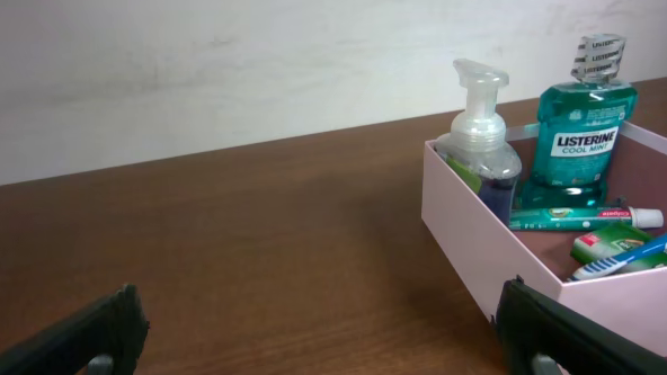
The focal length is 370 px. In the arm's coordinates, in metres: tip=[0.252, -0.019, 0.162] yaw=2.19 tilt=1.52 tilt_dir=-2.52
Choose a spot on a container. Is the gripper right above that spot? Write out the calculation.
Container: at (631, 302)
Where the gripper would land: below the image
Offset right in the image ≈ 0.162 m
Offset up in the image ≈ 0.075 m
Image right, in the arm's axes = (cos(yaw), sin(yaw)) = (cos(2.19), sin(2.19)) = (-0.580, 0.814)
Image up, in the arm's axes = (-sin(yaw), cos(yaw)) = (-0.814, -0.580)
Move = offset right * image right + offset up * image up = 0.162 * (-0.580, 0.814) + 0.075 * (-0.814, -0.580) = (-0.155, 0.088) m
Target = tip + move = (0.252, -0.019) + (-0.155, 0.088) = (0.097, 0.069) m
Distance to move = sqrt((-0.155)^2 + 0.088^2) = 0.178 m
Lined up (within 0.02 m)? 0.178 >= 0.02, so no
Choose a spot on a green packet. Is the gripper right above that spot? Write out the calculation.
Green packet: at (619, 238)
Where the gripper would land: below the image
Offset right in the image ≈ 0.235 m
Offset up in the image ≈ 0.173 m
Image right, in the arm's axes = (cos(yaw), sin(yaw)) = (cos(2.19), sin(2.19)) = (-0.580, 0.814)
Image up, in the arm's axes = (-sin(yaw), cos(yaw)) = (-0.814, -0.580)
Move = offset right * image right + offset up * image up = 0.235 * (-0.580, 0.814) + 0.173 * (-0.814, -0.580) = (-0.277, 0.091) m
Target = tip + move = (0.252, -0.019) + (-0.277, 0.091) = (-0.025, 0.072) m
Distance to move = sqrt((-0.277)^2 + 0.091^2) = 0.292 m
Lined up (within 0.02 m)? 0.292 >= 0.02, so no
